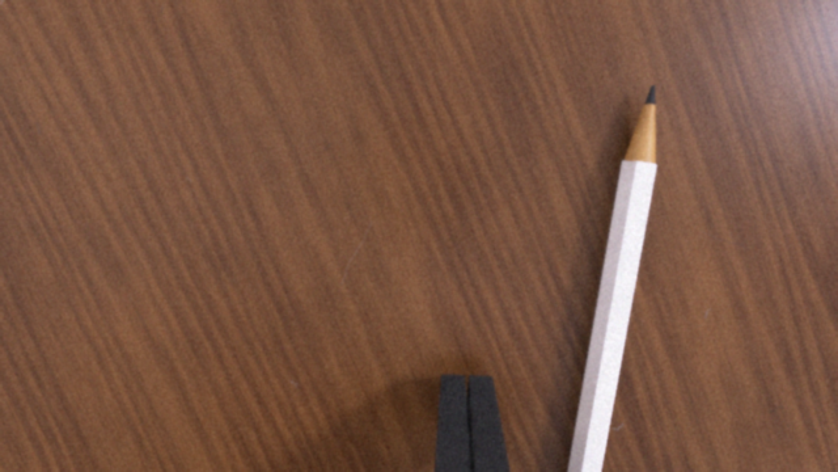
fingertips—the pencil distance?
approx. 4.2 cm

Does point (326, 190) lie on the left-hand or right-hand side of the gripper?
left

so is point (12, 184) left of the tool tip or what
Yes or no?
yes

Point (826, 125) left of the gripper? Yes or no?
no

